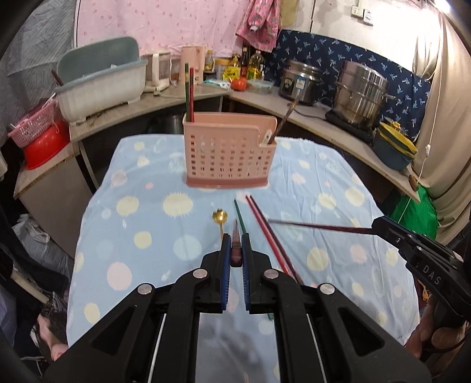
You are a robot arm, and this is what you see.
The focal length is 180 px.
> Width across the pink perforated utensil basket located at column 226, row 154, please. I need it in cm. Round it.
18 centimetres
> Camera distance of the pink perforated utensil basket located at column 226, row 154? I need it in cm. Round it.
34 centimetres
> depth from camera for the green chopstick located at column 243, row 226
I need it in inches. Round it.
13 inches
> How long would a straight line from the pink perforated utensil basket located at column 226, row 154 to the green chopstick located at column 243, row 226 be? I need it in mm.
139 millimetres
